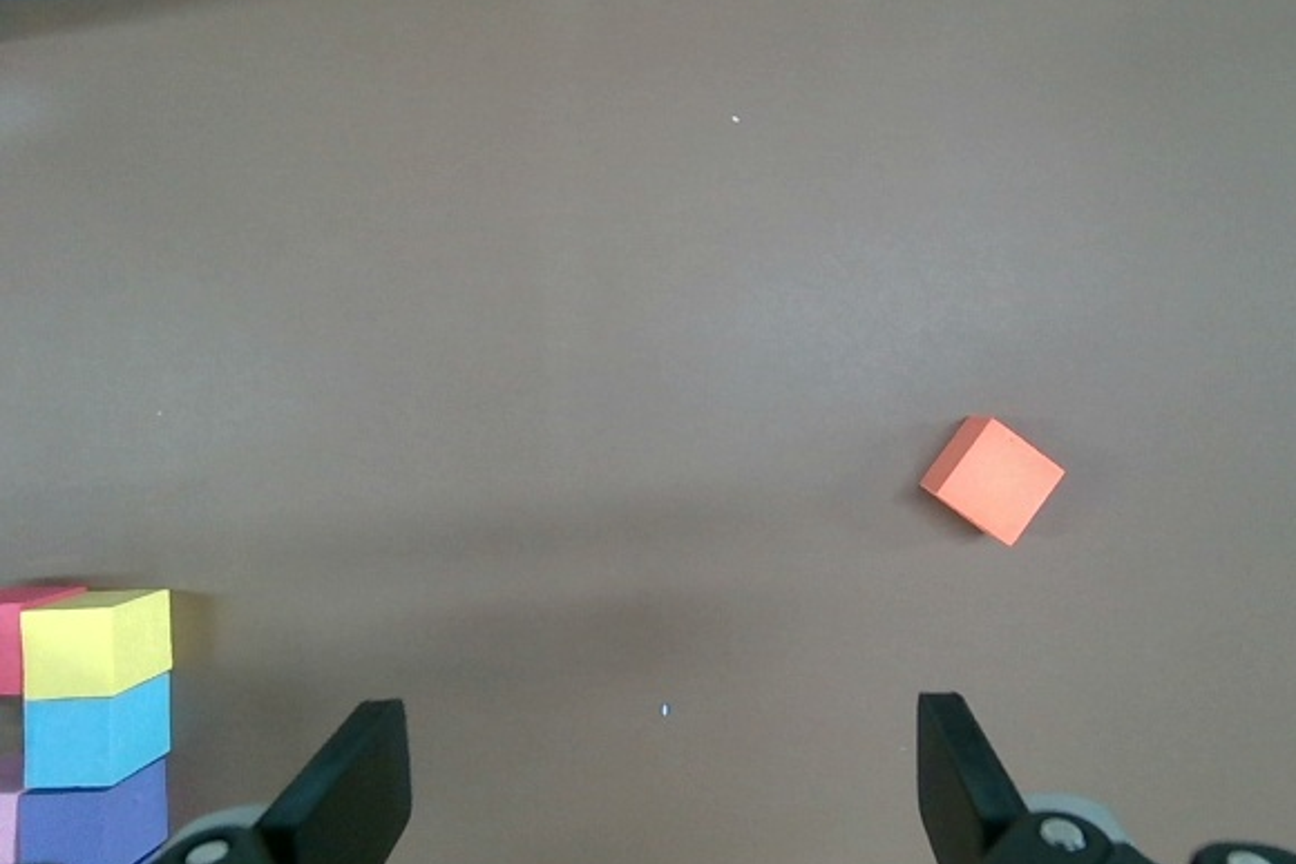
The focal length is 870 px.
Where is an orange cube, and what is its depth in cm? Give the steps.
Pixel: (990, 476)
Edge pixels: (948, 445), (1037, 509)
Apparent size = sqrt((1037 - 948)**2 + (509 - 445)**2) = 110 px
Physical size ~ 7.0 cm
Depth = focal length * physical size / apparent size = 870 * 7.0 / 110 = 55.4 cm
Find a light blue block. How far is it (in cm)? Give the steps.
Pixel: (81, 740)
Edge pixels: (91, 700), (107, 783)
Apparent size = sqrt((107 - 91)**2 + (783 - 700)**2) = 85 px
Physical size ~ 5.7 cm
Depth = focal length * physical size / apparent size = 870 * 5.7 / 85 = 58.3 cm
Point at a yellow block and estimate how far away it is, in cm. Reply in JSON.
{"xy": [97, 644], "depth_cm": 57.6}
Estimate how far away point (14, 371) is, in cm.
64.2
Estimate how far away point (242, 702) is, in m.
0.634
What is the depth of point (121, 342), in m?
0.639
